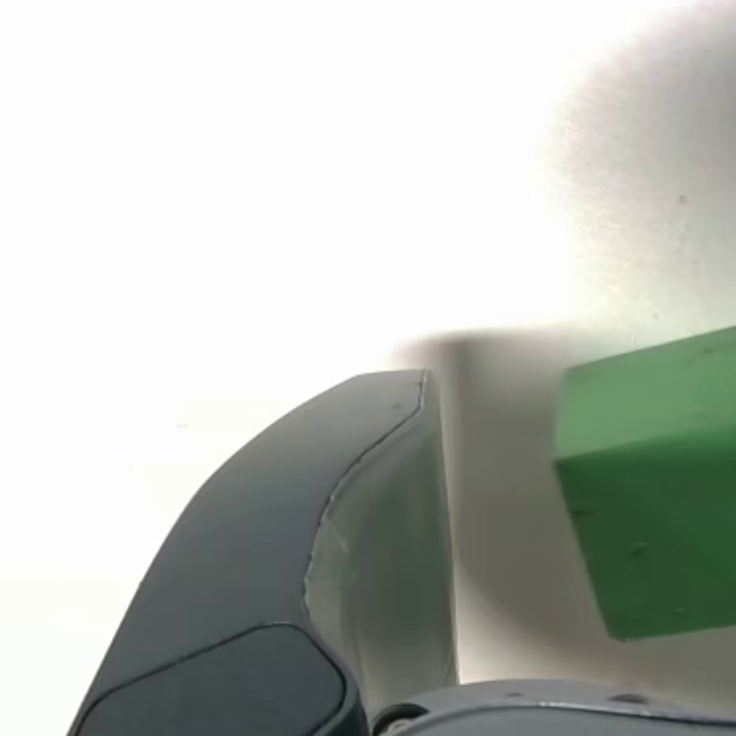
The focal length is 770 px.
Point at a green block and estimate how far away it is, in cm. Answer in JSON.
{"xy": [687, 448], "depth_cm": 11.9}
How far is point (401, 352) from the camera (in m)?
0.16
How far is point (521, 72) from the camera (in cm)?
13.3
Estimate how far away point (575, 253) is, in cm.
14.6
